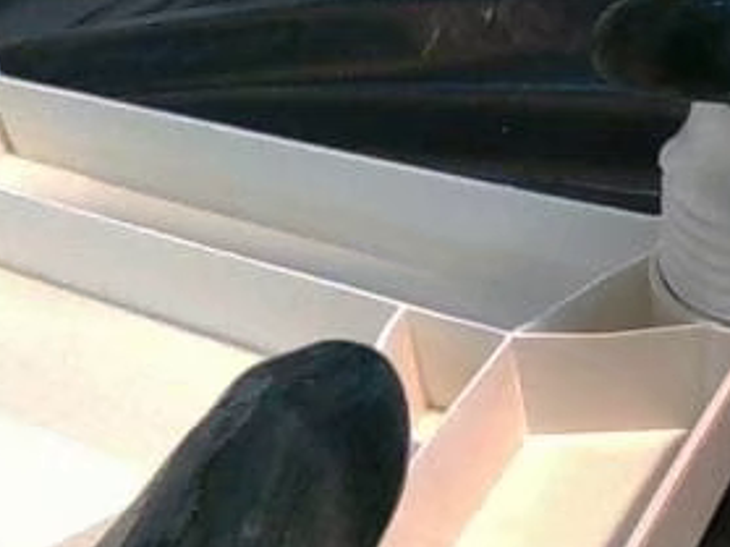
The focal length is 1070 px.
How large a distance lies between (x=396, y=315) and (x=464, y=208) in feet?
0.185

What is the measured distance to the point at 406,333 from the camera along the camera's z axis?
0.865 ft

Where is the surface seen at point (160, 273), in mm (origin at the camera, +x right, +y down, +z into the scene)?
(-57, 0, 317)

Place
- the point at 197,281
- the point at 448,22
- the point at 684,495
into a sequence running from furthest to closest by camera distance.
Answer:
1. the point at 448,22
2. the point at 197,281
3. the point at 684,495

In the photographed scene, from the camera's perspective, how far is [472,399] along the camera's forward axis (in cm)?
23.6

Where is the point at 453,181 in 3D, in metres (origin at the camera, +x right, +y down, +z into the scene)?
(0.026, -0.026, 0.307)

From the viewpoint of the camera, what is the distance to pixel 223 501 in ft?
0.238

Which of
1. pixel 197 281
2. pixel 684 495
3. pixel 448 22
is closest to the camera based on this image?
pixel 684 495

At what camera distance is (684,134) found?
237 millimetres

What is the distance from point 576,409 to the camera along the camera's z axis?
0.811ft

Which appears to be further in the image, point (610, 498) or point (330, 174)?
point (330, 174)

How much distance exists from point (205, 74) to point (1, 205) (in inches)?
5.40

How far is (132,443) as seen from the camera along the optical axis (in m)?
0.286

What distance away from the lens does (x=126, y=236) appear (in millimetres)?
319

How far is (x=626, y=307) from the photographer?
259 millimetres

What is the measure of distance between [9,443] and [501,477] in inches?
5.33

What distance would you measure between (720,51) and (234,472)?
128mm

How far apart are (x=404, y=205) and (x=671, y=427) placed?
11.3cm

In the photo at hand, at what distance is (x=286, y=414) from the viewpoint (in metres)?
0.083

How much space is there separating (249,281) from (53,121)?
136 mm

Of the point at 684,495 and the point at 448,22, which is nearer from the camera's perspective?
the point at 684,495

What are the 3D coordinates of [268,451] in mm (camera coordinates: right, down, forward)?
(-7, 13, 78)
